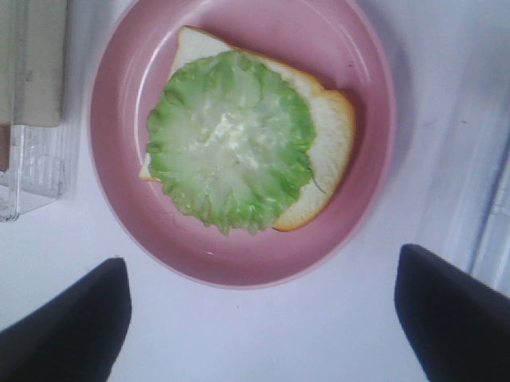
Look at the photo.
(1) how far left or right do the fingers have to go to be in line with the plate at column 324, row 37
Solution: right by 4.4 centimetres
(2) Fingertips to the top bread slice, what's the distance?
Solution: about 13.4 centimetres
